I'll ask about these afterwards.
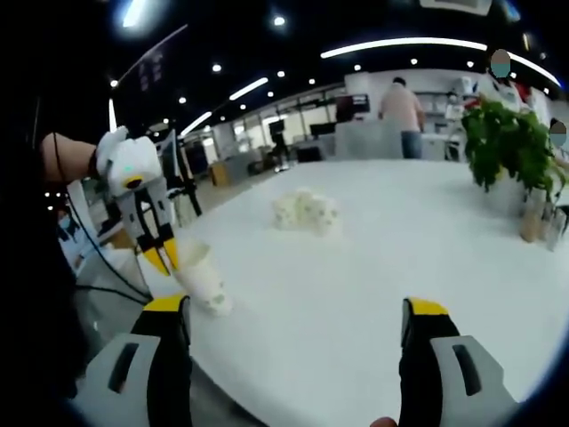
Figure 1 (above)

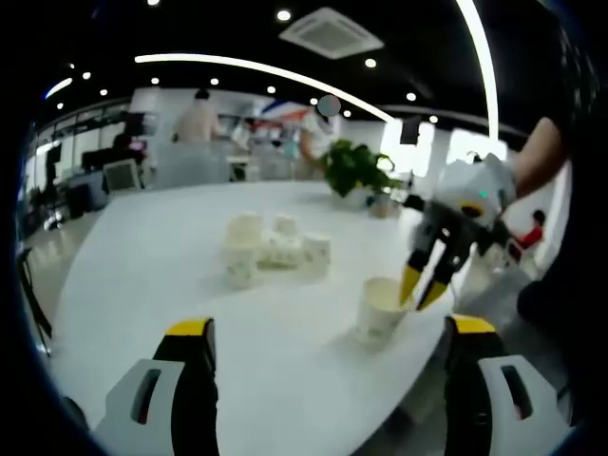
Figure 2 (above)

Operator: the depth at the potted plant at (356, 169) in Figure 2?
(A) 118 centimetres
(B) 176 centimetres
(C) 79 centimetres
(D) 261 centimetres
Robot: (C) 79 centimetres
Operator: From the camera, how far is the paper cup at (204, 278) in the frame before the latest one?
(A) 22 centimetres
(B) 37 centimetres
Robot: (A) 22 centimetres
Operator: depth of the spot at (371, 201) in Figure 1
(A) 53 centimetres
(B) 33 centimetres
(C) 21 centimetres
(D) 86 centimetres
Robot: (A) 53 centimetres
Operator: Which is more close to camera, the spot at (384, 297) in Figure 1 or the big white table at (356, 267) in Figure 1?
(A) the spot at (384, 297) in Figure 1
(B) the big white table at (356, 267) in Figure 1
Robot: (A) the spot at (384, 297) in Figure 1
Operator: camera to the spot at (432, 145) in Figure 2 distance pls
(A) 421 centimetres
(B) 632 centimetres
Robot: (A) 421 centimetres
